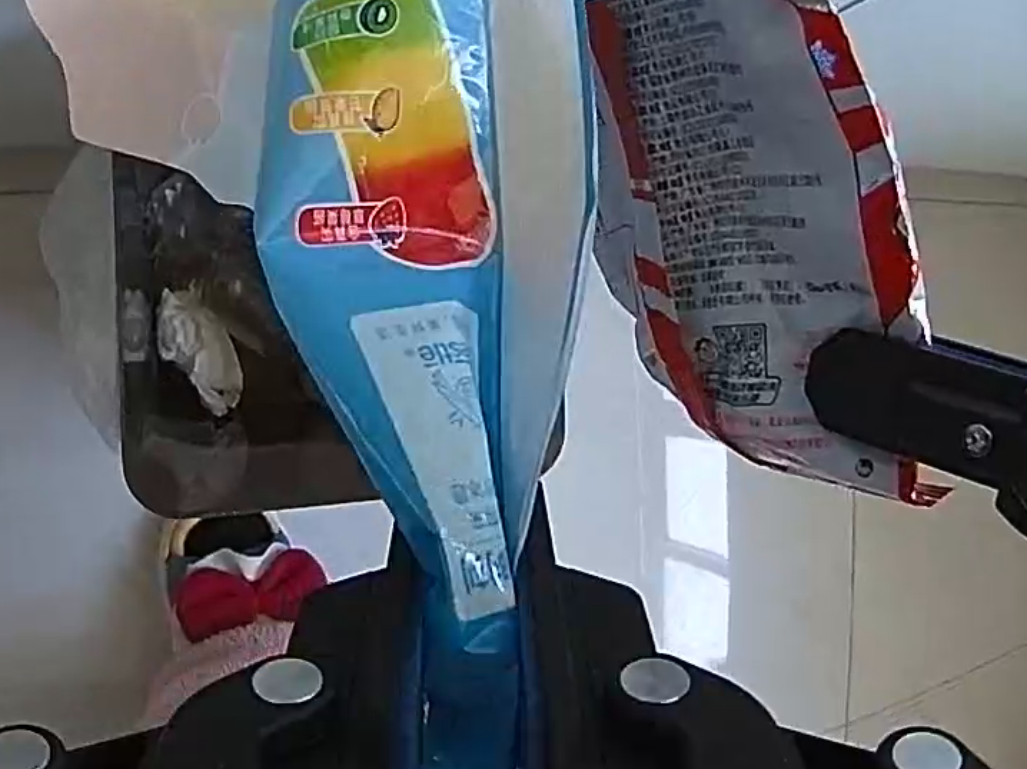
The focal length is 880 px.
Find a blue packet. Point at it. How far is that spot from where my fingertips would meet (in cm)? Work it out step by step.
Where the fingertips would meet: pixel (471, 519), depth ≈ 13.1 cm
Blue packet: pixel (428, 82), depth ≈ 11.1 cm
Ahead = object depth - fingertip depth = 11.1 - 13.1 = -2.0 cm
Right of the fingertips ≈ -0.6 cm
Down from the fingertips ≈ -6.1 cm
Distance = √(ahead² + right² + down²) = √((-2.0)² + (-0.6)² + (-6.1)²) = 6.4 cm
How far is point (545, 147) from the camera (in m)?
0.109
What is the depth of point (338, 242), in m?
0.103
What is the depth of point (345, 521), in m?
0.688
